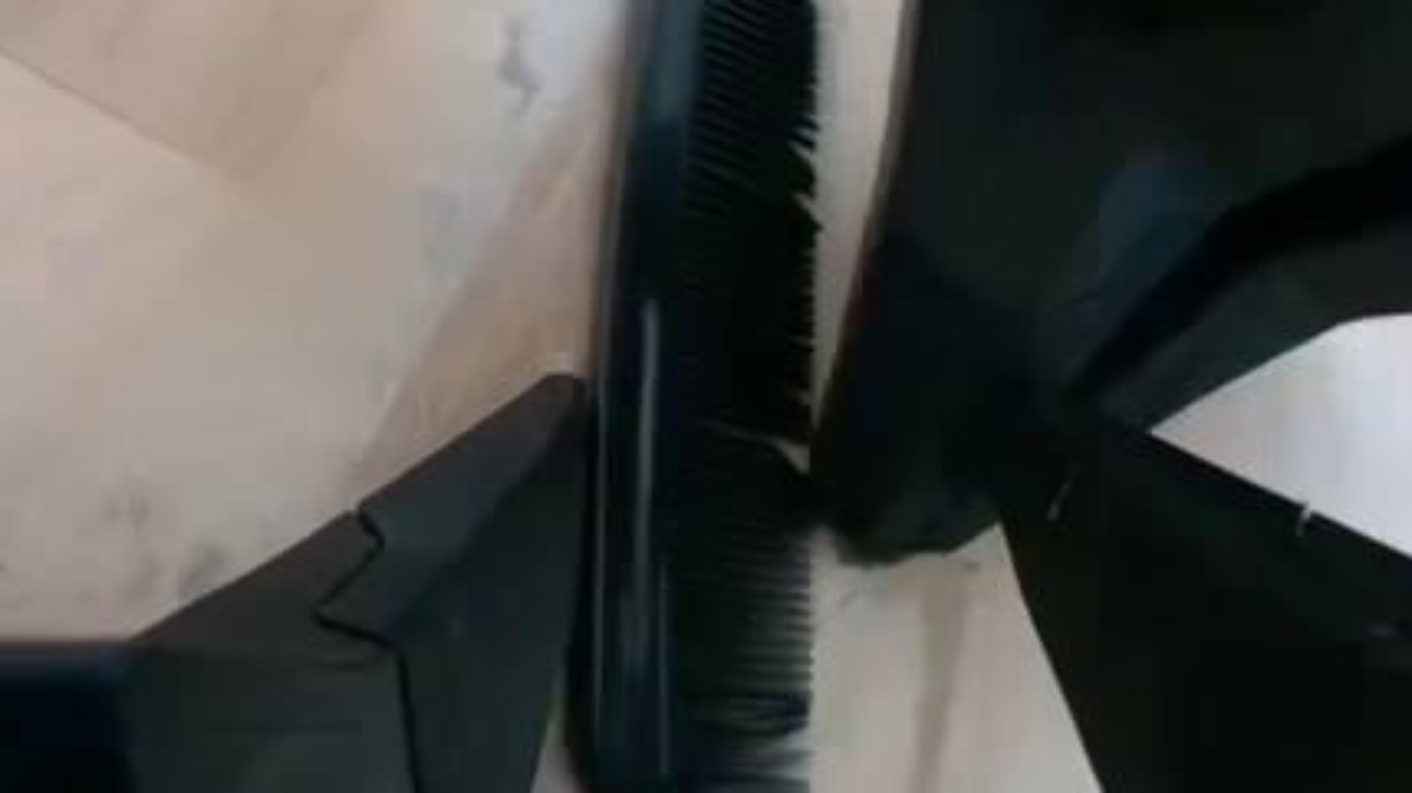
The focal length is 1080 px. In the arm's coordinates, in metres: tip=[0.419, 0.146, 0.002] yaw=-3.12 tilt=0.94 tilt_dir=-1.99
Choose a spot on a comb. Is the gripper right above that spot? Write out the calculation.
Comb: at (696, 366)
Where the gripper would land: (768, 436)
Error right in the picture ≈ -0.010 m
Error up in the picture ≈ 0.005 m
Picture right, in the arm's axes = (cos(yaw), sin(yaw)) = (cos(-3.12), sin(-3.12)) = (-1.000, -0.022)
Picture up, in the arm's axes = (-sin(yaw), cos(yaw)) = (0.022, -1.000)
Move = error right × picture right + error up × picture up = -0.010 × (-1.000, -0.022) + 0.005 × (0.022, -1.000) = (0.010, -0.005) m
New position = tip + move = (0.419, 0.146) + (0.010, -0.005) = (0.429, 0.141) m
Distance to move = √(0.010² + (-0.005)²) = 0.011 m
Lined up (within 0.02 m)? 0.011 < 0.02, so yes
